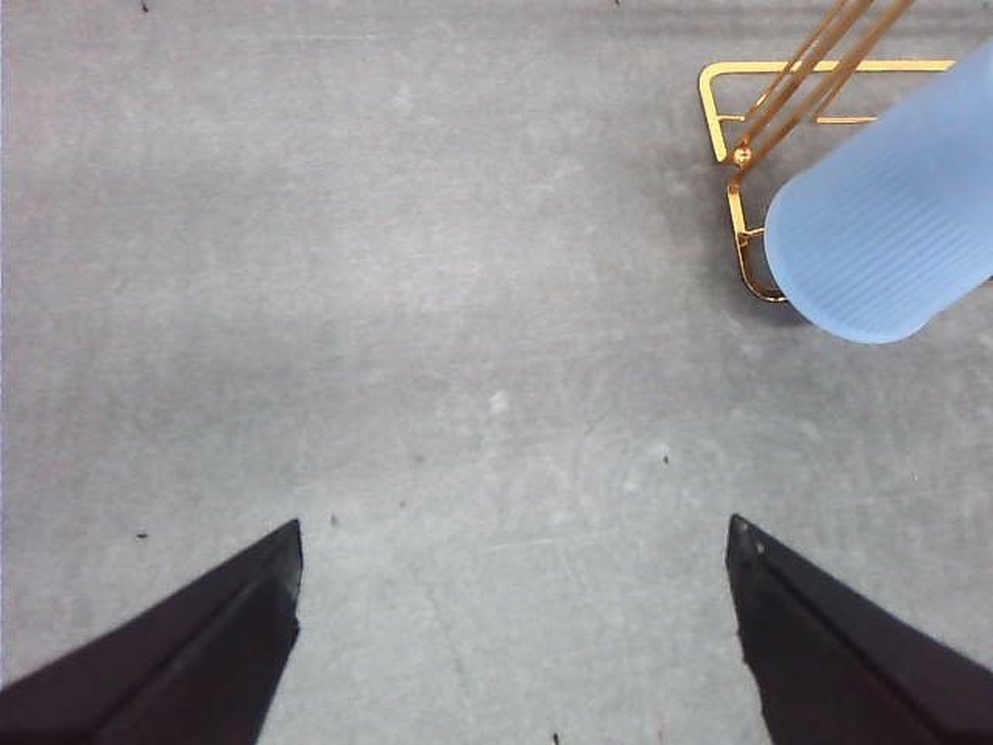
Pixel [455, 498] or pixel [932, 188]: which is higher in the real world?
pixel [932, 188]
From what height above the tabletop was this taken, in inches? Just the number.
12.1
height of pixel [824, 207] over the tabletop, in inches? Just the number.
3.0
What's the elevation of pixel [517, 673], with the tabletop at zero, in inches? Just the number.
0.0
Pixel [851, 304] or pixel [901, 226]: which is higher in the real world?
pixel [901, 226]
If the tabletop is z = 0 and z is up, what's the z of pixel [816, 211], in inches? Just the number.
2.9
